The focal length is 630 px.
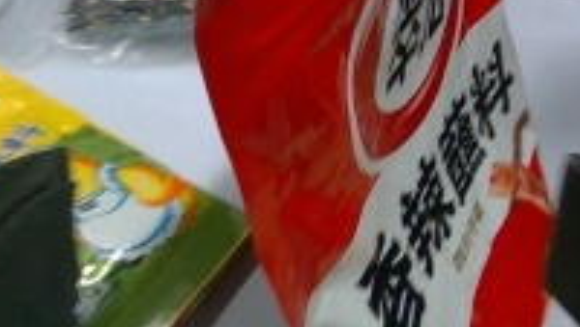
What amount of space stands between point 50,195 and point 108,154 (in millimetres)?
190

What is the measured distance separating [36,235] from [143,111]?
9.74 inches

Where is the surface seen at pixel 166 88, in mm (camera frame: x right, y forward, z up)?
(-67, 338, 41)

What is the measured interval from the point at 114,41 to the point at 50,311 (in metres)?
0.291

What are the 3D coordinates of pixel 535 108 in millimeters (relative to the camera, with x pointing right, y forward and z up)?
(133, 352, 30)

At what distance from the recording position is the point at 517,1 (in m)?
0.445

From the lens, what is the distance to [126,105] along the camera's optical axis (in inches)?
12.74

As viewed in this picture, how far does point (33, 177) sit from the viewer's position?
0.085 m

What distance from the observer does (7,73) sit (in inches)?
12.03

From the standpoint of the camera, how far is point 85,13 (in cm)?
36.4

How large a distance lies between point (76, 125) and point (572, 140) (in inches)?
9.83

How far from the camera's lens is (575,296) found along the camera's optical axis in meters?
0.091

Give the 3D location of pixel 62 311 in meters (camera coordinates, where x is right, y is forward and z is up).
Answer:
(-0.033, 0.088, -0.021)

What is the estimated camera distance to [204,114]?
0.324 meters

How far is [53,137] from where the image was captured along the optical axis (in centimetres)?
27.4

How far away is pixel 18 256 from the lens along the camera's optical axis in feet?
0.246
